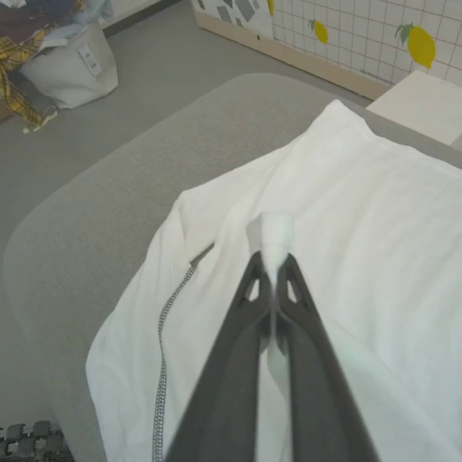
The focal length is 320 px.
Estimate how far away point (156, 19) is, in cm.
176.1
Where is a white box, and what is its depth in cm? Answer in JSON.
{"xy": [437, 108], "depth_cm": 73.8}
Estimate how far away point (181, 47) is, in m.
1.505
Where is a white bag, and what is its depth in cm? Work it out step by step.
Position in the image: (72, 74)
Edge pixels: (41, 93), (111, 51)
Apparent span = √((111 − 41)² + (93 − 51)²) = 82 px
True span ≈ 34.5 cm
Distance from the camera = focal length × true span / apparent span = 320 × 34.5 / 82 = 134.6 cm
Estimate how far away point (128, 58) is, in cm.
155.5
